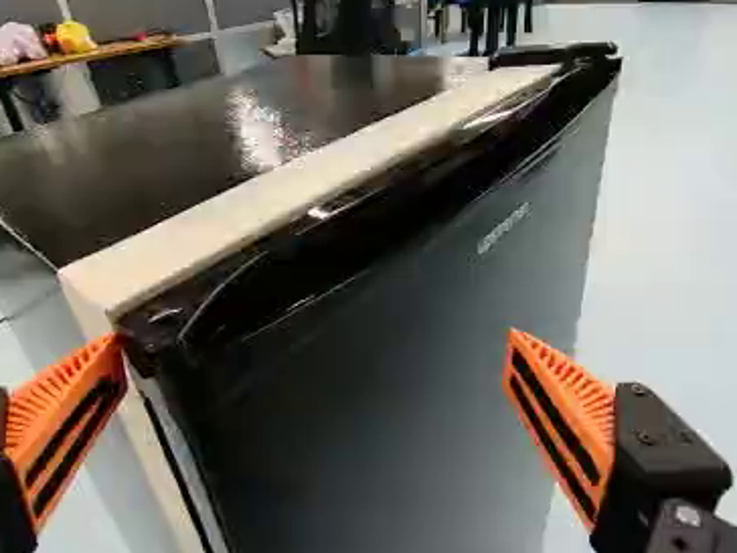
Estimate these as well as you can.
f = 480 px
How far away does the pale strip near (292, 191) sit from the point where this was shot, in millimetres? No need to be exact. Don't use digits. Two hundred thirty-seven millimetres
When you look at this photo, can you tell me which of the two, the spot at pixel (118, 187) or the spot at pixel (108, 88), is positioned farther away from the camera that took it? The spot at pixel (108, 88)
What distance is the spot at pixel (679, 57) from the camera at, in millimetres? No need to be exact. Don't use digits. Three thousand seven hundred eighty-one millimetres
